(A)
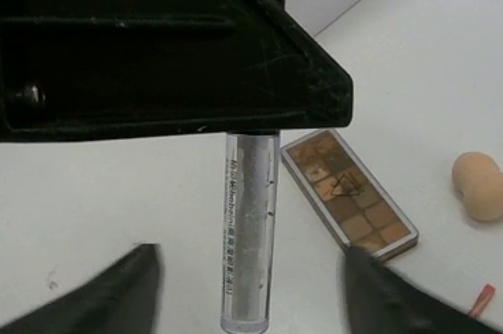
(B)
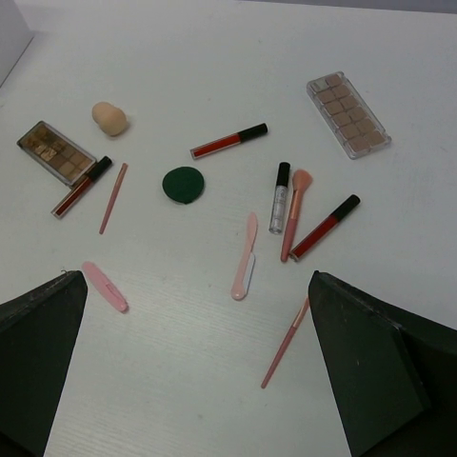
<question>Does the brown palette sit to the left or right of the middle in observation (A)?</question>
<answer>right</answer>
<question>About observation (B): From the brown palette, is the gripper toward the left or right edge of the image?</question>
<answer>right</answer>
